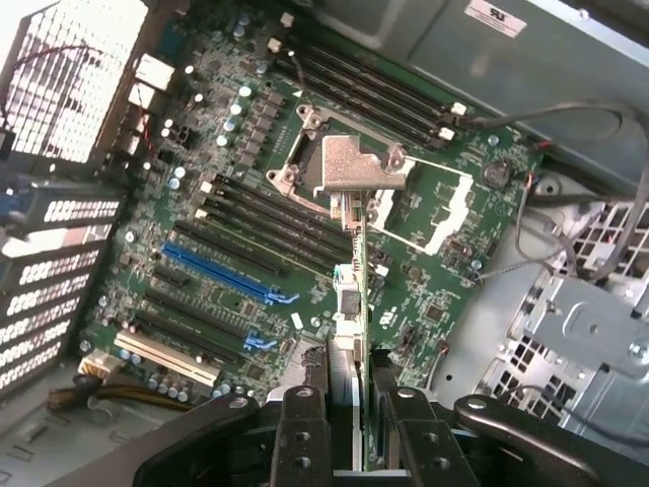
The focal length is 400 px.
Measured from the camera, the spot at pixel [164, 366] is 330 millimeters away.
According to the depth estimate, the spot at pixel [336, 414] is 122 millimeters from the camera.
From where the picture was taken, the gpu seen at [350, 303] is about 148 millimeters away.
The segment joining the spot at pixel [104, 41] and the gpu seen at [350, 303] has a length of 221 millimeters.
